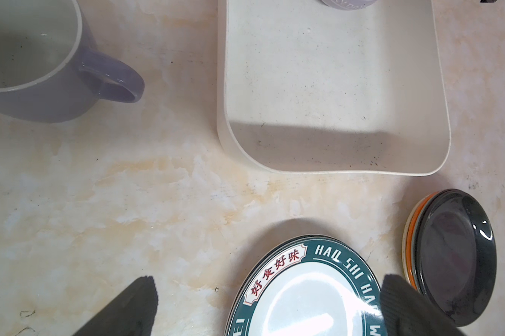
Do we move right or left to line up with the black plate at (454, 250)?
Right.
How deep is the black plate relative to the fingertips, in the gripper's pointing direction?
176 mm.
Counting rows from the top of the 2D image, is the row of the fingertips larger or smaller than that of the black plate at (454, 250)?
Larger.
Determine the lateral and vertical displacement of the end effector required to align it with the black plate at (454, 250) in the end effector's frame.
Right by 251 mm and down by 172 mm.
